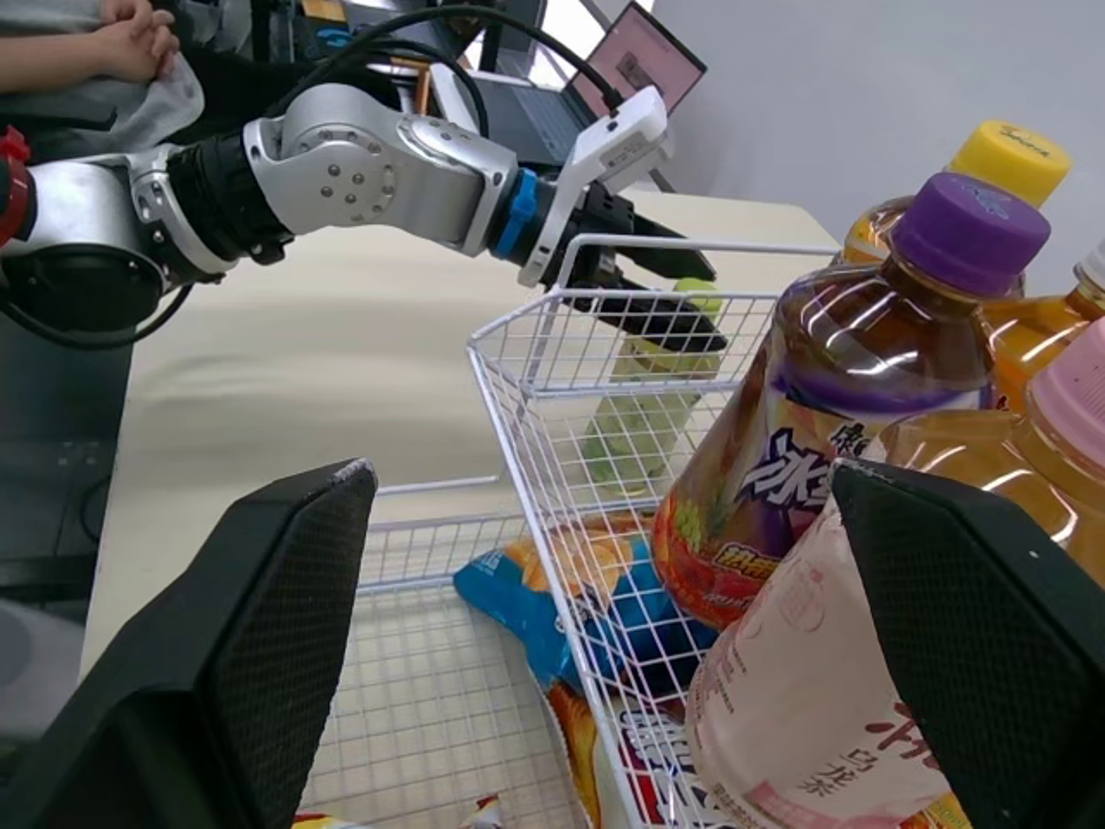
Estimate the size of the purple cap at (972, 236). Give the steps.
Real span ≈ 2.8 cm
Endpoints: (915, 200), (1022, 267)
Apparent span = √((1022 − 915)² + (267 − 200)²) = 126 px
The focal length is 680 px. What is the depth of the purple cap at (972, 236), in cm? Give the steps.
Depth = focal length × real span ÷ apparent span = 680 × 2.8 ÷ 126 = 15.1 cm
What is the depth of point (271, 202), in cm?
32.5
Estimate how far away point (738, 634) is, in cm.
18.5
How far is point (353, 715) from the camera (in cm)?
32.2
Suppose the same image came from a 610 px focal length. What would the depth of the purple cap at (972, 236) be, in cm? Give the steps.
Depth = focal length × real span ÷ apparent span = 610 × 2.8 ÷ 126 = 13.6 cm
